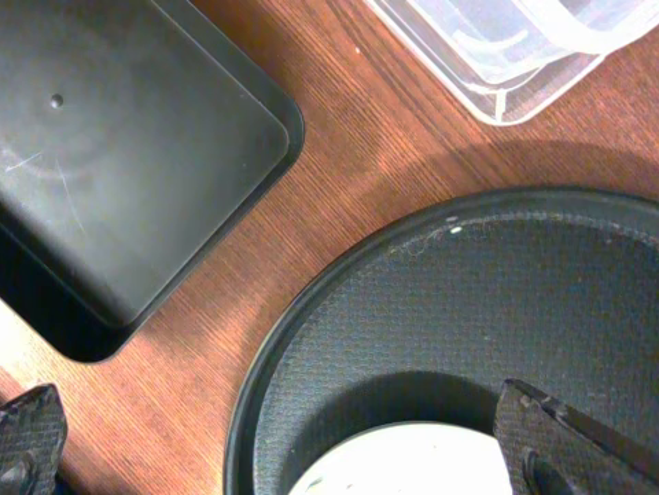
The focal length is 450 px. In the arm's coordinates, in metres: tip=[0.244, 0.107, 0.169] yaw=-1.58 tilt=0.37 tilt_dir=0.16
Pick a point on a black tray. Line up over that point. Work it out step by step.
Black tray: pixel (92, 114)
Going straight down, the gripper lands at: (302, 278)
Gap right in the image: about -0.129 m
Gap up in the image: about 0.098 m
Image right, in the arm's axes = (cos(yaw), sin(yaw)) = (cos(-1.58), sin(-1.58)) = (-0.009, -1.000)
Image up, in the arm's axes = (-sin(yaw), cos(yaw)) = (1.000, -0.009)
Move = gap right * image right + gap up * image up = -0.129 * (-0.009, -1.000) + 0.098 * (1.000, -0.009) = (0.099, 0.128) m
Goal = tip + move = (0.244, 0.107) + (0.099, 0.128) = (0.343, 0.235) m
Length of the move = sqrt(0.099^2 + 0.128^2) = 0.162 m
Already lined up (within 0.02 m)? 0.162 >= 0.02, so no
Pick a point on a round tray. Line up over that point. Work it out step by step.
Round tray: pixel (540, 286)
Going straight down, the gripper lands at: (302, 278)
Gap right in the image: about 0.142 m
Gap up in the image: about -0.002 m
Image right, in the arm's axes = (cos(yaw), sin(yaw)) = (cos(-1.58), sin(-1.58)) = (-0.009, -1.000)
Image up, in the arm's axes = (-sin(yaw), cos(yaw)) = (1.000, -0.009)
Move = gap right * image right + gap up * image up = 0.142 * (-0.009, -1.000) + (-0.002) * (1.000, -0.009) = (-0.003, -0.142) m
Goal = tip + move = (0.244, 0.107) + (-0.003, -0.142) = (0.241, -0.035) m
Length of the move = sqrt((-0.003)^2 + (-0.142)^2) = 0.142 m
Already lined up (within 0.02 m)? 0.142 >= 0.02, so no
